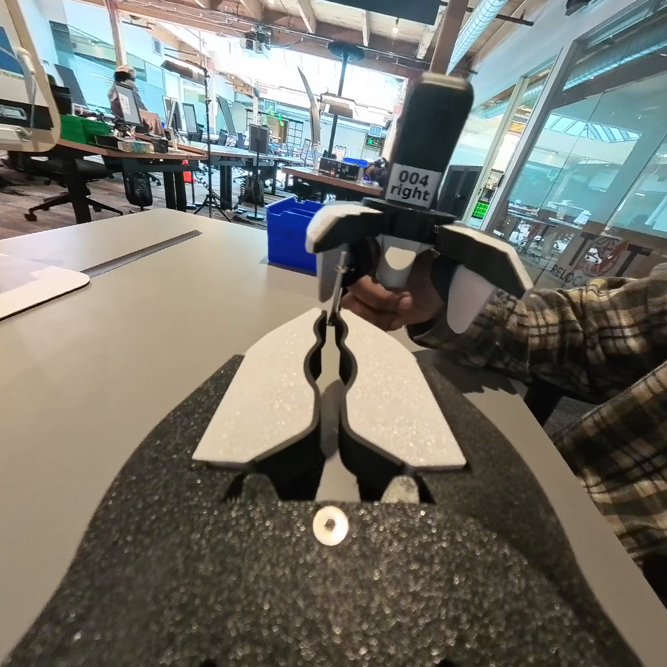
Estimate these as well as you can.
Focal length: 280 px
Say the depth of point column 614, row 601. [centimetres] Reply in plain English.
Estimated at 17.6 cm.

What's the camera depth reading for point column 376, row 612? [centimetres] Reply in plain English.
About 4.0 cm.

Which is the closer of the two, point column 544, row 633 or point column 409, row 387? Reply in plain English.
Going with point column 544, row 633.

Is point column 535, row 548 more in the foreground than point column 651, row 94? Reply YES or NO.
YES

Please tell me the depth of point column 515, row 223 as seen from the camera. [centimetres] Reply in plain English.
Around 338.5 cm.

